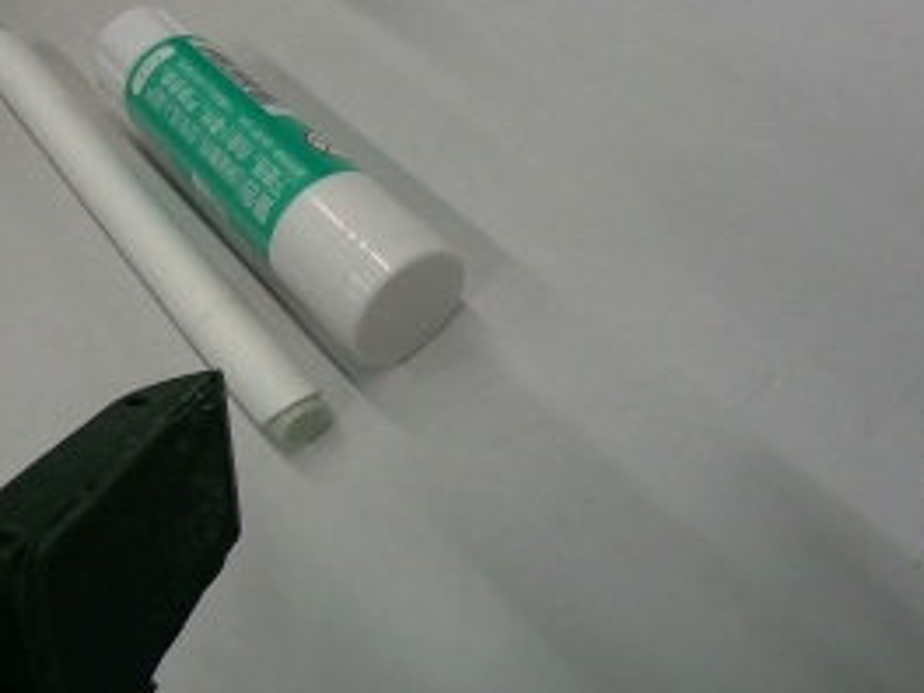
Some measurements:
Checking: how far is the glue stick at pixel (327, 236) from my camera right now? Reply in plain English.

The estimated depth of the glue stick at pixel (327, 236) from the camera is 13.0 cm.

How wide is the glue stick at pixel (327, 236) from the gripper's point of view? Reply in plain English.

The physical width of the glue stick at pixel (327, 236) comes out to 2.6 cm.

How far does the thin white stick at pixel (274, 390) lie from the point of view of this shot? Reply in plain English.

Relative to the camera, the thin white stick at pixel (274, 390) sits at a depth of 13.4 cm.

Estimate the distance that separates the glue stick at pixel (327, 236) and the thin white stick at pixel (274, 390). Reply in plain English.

The distance of the glue stick at pixel (327, 236) from the thin white stick at pixel (274, 390) is about 2.9 cm.

